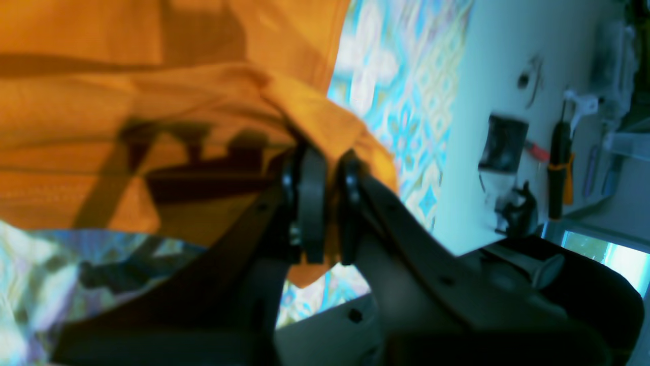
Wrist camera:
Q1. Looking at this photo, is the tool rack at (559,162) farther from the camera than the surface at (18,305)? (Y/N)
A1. Y

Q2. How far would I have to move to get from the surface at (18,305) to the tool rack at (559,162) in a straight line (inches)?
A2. Best guess: 29.5 inches.

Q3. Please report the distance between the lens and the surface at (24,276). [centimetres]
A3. Close to 13.2 centimetres.

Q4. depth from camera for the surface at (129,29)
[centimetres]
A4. About 12.6 centimetres.

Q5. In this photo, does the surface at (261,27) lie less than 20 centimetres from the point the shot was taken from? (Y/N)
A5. Y

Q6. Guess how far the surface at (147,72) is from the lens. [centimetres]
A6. Roughly 12.4 centimetres.

